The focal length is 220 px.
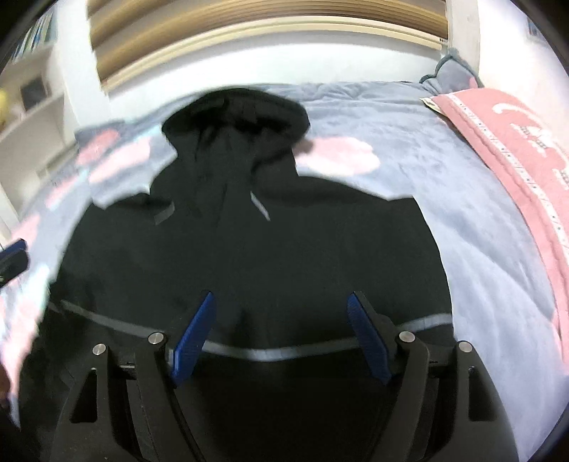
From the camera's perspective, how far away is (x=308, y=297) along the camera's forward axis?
0.172 metres

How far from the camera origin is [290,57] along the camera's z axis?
539 millimetres

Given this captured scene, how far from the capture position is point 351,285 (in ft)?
0.560

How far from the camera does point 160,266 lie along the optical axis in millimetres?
211

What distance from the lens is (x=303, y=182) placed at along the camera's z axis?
251mm

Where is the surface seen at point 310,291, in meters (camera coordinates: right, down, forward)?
(0.022, 0.045, 0.175)

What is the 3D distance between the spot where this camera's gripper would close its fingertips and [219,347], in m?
0.073

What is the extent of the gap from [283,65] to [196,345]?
2.581ft

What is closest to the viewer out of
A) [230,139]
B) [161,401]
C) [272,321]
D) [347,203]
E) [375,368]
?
[161,401]

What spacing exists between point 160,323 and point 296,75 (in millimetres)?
774

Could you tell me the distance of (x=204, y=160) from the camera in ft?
1.008

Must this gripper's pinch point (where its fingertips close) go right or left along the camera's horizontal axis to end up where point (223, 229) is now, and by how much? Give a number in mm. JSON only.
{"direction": "left", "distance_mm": 67}

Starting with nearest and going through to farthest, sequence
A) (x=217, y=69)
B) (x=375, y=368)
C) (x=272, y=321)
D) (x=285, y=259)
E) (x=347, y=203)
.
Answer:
(x=375, y=368) < (x=272, y=321) < (x=285, y=259) < (x=347, y=203) < (x=217, y=69)

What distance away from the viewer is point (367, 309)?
0.092 m

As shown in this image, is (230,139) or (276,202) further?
(230,139)

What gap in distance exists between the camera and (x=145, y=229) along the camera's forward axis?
24.8 cm

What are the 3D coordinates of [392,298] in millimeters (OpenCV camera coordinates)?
(87, 49, 153)

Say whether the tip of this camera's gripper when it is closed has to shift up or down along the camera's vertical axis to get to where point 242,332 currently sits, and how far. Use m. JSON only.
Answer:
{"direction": "down", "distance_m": 0.038}

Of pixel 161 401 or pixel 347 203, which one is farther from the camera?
pixel 347 203

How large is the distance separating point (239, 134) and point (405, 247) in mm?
325

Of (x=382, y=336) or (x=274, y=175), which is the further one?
(x=274, y=175)

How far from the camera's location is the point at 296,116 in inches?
12.13

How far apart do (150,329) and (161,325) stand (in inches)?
0.55

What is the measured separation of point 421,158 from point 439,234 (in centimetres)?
17.8

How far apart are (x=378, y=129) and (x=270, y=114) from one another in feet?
0.740

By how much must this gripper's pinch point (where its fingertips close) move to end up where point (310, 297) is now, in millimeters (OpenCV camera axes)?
(21, 13, 42)

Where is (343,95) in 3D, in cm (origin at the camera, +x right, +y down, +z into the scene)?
(16.9, -40.2, 50.9)
